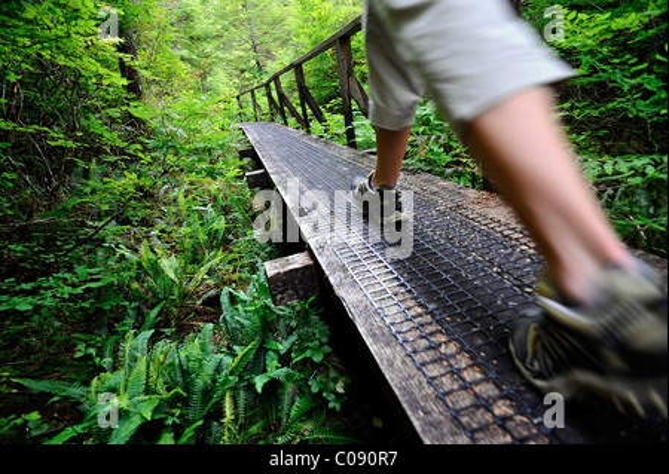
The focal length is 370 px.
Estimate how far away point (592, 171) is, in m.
1.279
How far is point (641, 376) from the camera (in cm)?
59.5
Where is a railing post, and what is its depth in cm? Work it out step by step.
Position in the image: (347, 86)
Endpoints: (344, 36), (351, 147)
Size in the image = sqrt((351 - 344)^2 + (147 - 36)^2) = 111 px
Physical size ≈ 87.1 cm
Distance = focal length * physical size / size in the image = 370 * 87.1 / 111 = 290.3 cm
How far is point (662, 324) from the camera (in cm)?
57.8
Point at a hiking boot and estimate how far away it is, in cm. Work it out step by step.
Position in the image: (378, 202)
Endpoints: (354, 180), (402, 223)
Size in the image = sqrt((402 - 354)^2 + (223 - 180)^2) = 64 px
Physical size ≈ 25.1 cm
Distance = focal length * physical size / size in the image = 370 * 25.1 / 64 = 145.1 cm
